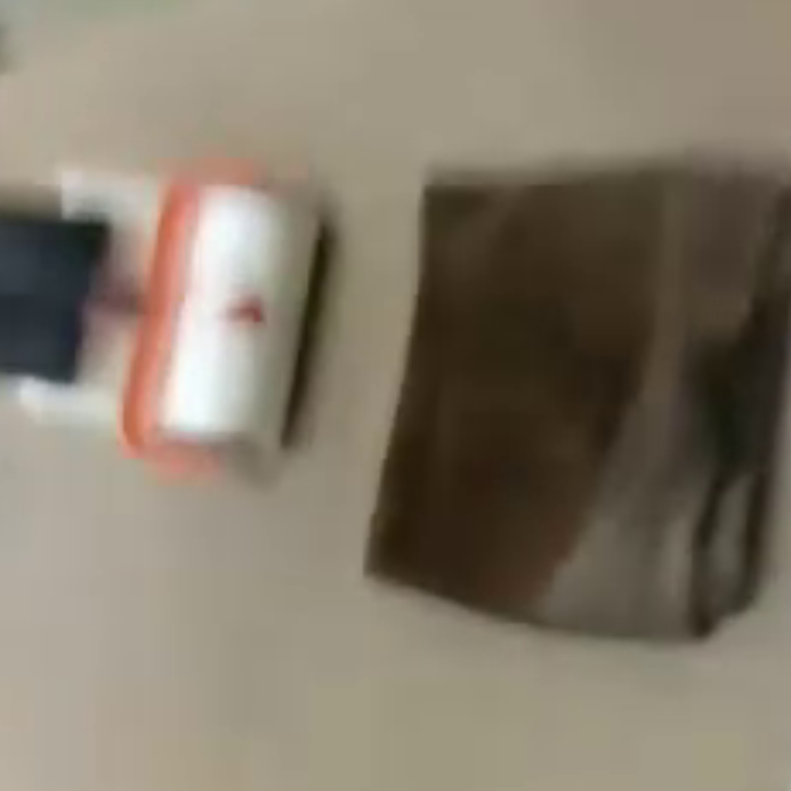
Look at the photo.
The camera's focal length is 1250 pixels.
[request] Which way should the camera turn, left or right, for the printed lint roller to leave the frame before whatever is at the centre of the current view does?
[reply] right
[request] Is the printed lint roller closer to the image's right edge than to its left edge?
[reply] no
